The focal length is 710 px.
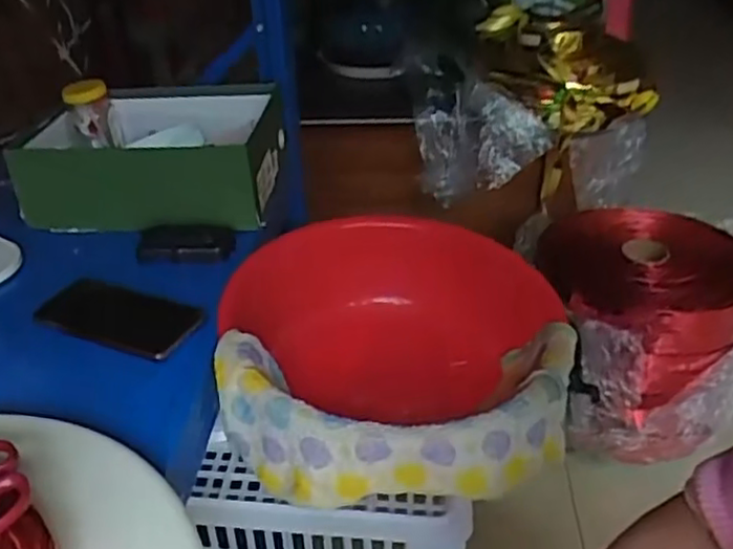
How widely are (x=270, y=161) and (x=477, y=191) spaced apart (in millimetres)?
653

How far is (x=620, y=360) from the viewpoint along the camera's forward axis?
1.21 metres

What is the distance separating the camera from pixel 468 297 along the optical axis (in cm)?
80.0

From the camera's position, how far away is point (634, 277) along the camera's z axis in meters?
1.23

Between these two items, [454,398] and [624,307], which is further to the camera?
[624,307]

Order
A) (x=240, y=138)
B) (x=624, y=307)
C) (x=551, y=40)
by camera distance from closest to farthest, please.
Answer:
1. (x=240, y=138)
2. (x=624, y=307)
3. (x=551, y=40)

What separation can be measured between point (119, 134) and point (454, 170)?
758 millimetres

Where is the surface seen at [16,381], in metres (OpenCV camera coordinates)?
(-0.410, 0.126, 0.798)

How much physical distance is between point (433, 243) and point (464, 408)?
7.16 inches

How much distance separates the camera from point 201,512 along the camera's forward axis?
2.086 feet

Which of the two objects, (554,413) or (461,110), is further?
(461,110)

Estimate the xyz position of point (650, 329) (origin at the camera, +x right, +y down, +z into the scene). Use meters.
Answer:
(0.452, 0.088, 1.182)

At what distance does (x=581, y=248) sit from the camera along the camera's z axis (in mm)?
1310

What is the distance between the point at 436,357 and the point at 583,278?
0.56 m

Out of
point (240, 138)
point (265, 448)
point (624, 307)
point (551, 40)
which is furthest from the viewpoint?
point (551, 40)

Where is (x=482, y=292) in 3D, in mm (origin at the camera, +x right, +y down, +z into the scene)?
(127, 20, 796)

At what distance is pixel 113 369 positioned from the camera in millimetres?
628

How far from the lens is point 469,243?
0.80 m

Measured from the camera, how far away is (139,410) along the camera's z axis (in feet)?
2.04

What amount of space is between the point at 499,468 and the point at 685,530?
0.726 feet

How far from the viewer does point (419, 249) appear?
803 millimetres

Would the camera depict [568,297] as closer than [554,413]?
No

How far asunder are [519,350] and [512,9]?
3.577 feet
